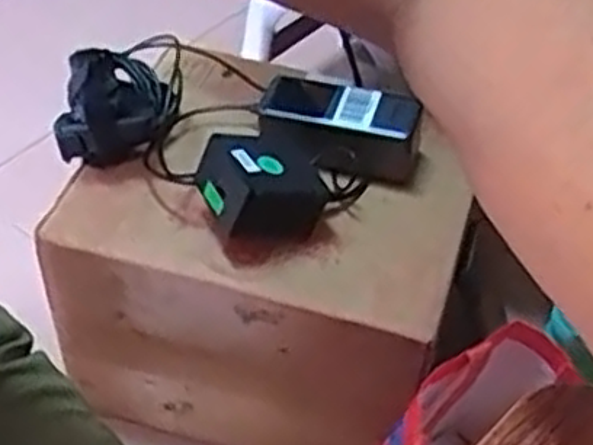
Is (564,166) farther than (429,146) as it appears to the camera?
No

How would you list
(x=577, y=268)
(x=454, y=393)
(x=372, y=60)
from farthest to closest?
1. (x=372, y=60)
2. (x=454, y=393)
3. (x=577, y=268)

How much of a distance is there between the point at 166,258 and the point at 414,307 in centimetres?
19.3

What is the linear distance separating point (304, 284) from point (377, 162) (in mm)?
143

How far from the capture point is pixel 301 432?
822mm

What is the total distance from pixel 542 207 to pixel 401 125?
0.546m

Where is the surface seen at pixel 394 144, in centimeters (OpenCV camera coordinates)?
(8.4, -6.6, 78.7)

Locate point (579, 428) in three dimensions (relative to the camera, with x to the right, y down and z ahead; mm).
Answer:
(87, 63, 279)

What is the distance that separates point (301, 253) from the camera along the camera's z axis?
0.730m

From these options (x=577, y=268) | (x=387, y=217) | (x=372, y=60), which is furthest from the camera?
(x=372, y=60)

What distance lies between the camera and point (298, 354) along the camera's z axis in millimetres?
741

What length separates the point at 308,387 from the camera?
0.770m

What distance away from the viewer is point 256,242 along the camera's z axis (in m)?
0.720

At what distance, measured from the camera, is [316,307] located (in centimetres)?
69.9

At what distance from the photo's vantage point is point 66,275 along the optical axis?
2.508 feet

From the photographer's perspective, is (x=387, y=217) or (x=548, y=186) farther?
(x=387, y=217)

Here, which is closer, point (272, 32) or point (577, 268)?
point (577, 268)

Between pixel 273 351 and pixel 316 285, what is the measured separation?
0.074 m

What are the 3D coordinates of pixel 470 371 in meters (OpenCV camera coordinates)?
(0.127, 0.109, 0.672)

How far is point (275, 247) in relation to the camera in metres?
0.718

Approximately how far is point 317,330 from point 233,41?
441 mm

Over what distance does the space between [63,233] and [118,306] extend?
0.251 ft

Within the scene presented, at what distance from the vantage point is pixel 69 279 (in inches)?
30.15
